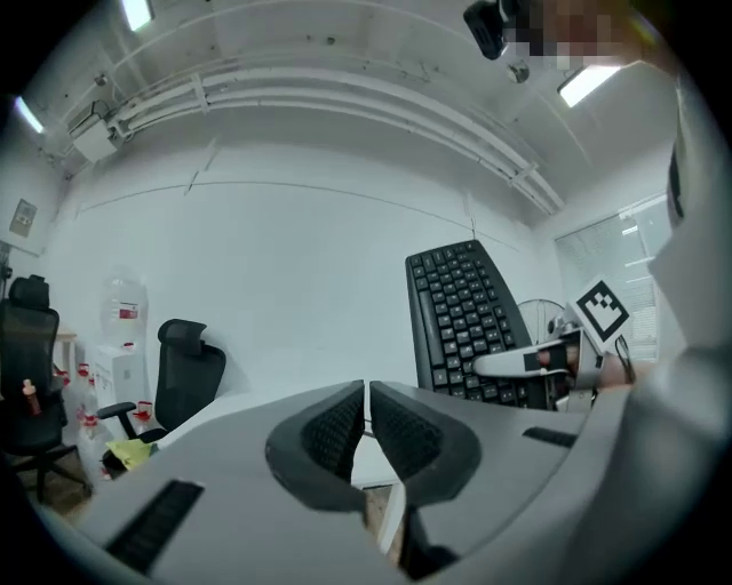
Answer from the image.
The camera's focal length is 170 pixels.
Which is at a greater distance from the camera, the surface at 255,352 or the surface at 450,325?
surface at 255,352

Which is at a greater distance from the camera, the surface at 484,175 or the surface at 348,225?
surface at 484,175

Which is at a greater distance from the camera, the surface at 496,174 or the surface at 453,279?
surface at 496,174

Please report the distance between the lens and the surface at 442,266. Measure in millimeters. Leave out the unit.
286

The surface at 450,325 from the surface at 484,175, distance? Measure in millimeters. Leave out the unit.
2202

